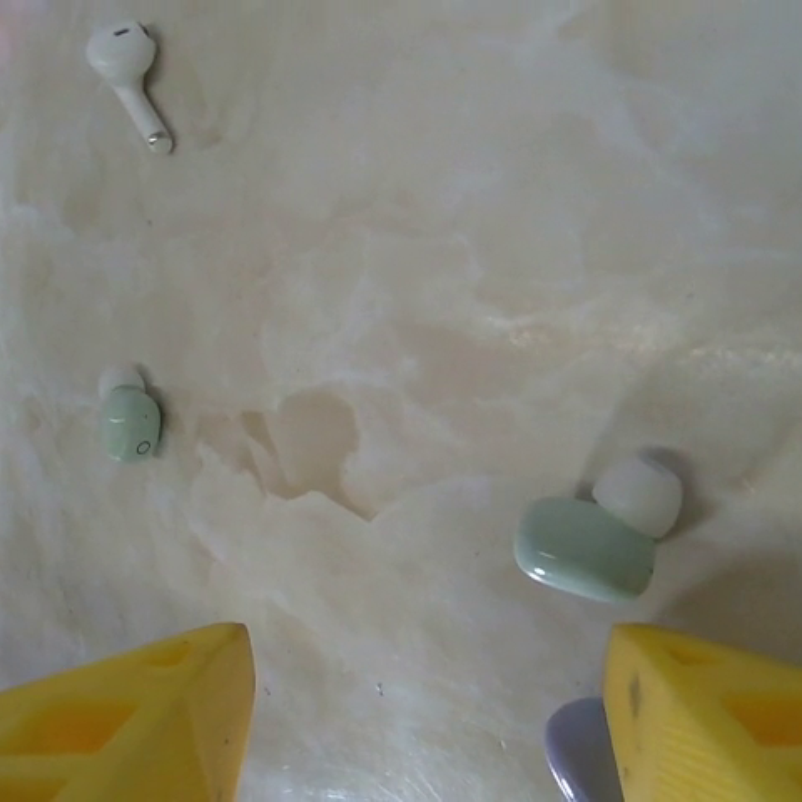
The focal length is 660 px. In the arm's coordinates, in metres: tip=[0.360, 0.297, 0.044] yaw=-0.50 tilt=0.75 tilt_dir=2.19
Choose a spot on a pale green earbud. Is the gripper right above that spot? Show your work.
Pale green earbud: at (583, 548)
Going straight down, the gripper lands at: (538, 582)
Gap right in the image ≈ 0.015 m
Gap up in the image ≈ 0.014 m
Image right, in the arm's axes = (cos(yaw), sin(yaw)) = (cos(-0.50), sin(-0.50)) = (0.878, -0.479)
Image up, in the arm's axes = (-sin(yaw), cos(yaw)) = (0.479, 0.878)
Move = gap right · image right + gap up · image up = 0.015 · (0.878, -0.479) + 0.014 · (0.479, 0.878) = (0.020, 0.005) m
Target = tip + move = (0.360, 0.297) + (0.020, 0.005) = (0.380, 0.302) m
Distance to move = √(0.020² + 0.005²) = 0.021 m
Lined up (within 0.02 m)? 0.021 ≥ 0.02, so no
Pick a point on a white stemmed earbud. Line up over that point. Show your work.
White stemmed earbud: at (129, 71)
Going straight down, the gripper lands at: (538, 582)
Gap right in the image ≈ -0.112 m
Gap up in the image ≈ 0.107 m
Image right, in the arm's axes = (cos(yaw), sin(yaw)) = (cos(-0.50), sin(-0.50)) = (0.878, -0.479)
Image up, in the arm's axes = (-sin(yaw), cos(yaw)) = (0.479, 0.878)
Move = gap right · image right + gap up · image up = -0.112 · (0.878, -0.479) + 0.107 · (0.479, 0.878) = (-0.047, 0.148) m
Target = tip + move = (0.360, 0.297) + (-0.047, 0.148) = (0.313, 0.445) m
Distance to move = √((-0.047)² + 0.148²) = 0.155 m
Lined up to begin with (within 0.02 m)? 0.155 ≥ 0.02, so no
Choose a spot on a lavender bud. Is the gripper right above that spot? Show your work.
Lavender bud: at (575, 756)
Going straight down, the gripper lands at: (538, 582)
Gap right in the image ≈ 0.012 m
Gap up in the image ≈ -0.023 m
Image right, in the arm's axes = (cos(yaw), sin(yaw)) = (cos(-0.50), sin(-0.50)) = (0.878, -0.479)
Image up, in the arm's axes = (-sin(yaw), cos(yaw)) = (0.479, 0.878)
Move = gap right · image right + gap up · image up = 0.012 · (0.878, -0.479) + (-0.023) · (0.479, 0.878) = (0.000, -0.026) m
Target = tip + move = (0.360, 0.297) + (0.000, -0.026) = (0.360, 0.271) m
Distance to move = √(0.000² + (-0.026)²) = 0.026 m
Lined up (within 0.02 m)? 0.026 ≥ 0.02, so no
